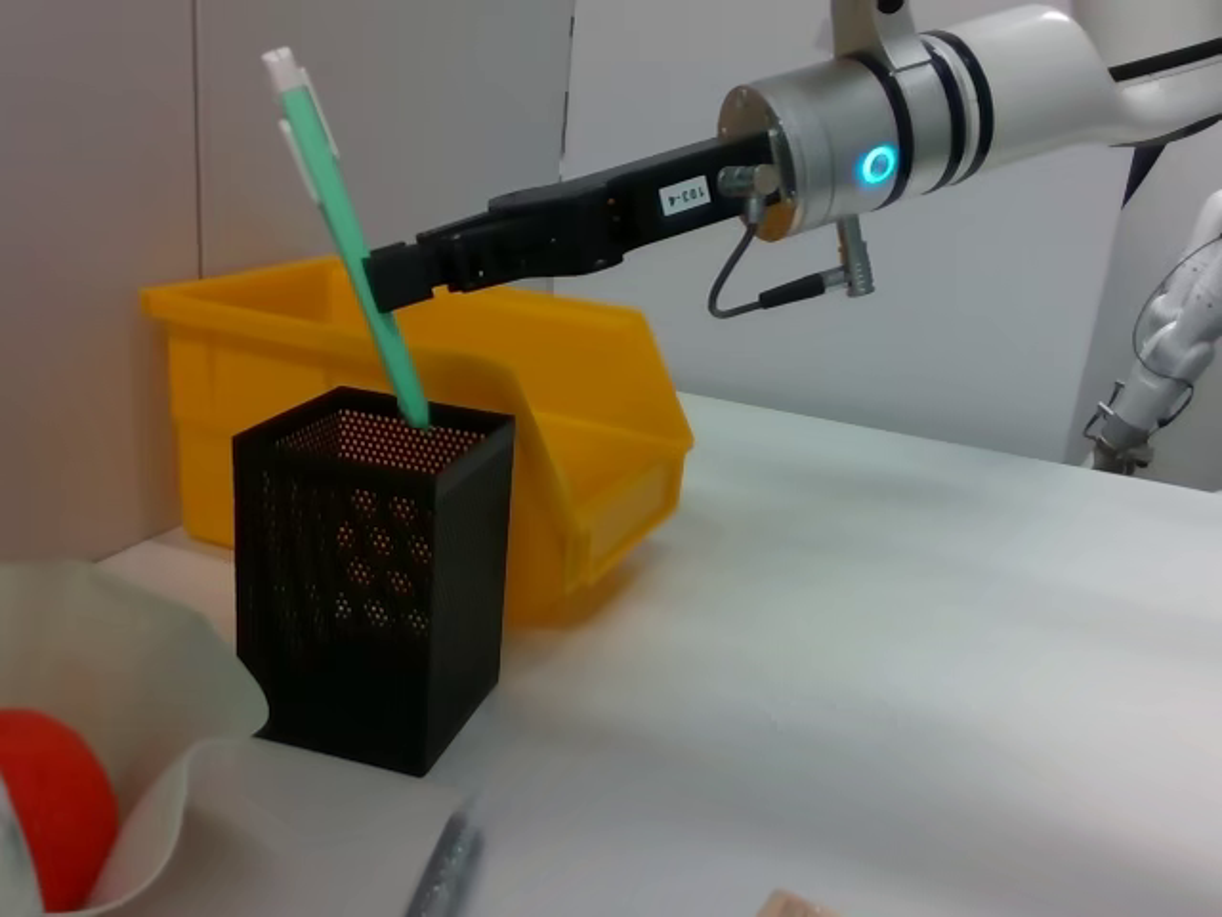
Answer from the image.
How wide is the pen holder @ (371, 530) where the fingers would close on it (metres)? Answer in JSON.
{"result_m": 0.096}
From where this photo was taken, how far away is the pen holder @ (371, 530) (metres)? Answer in JSON.
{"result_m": 0.369}
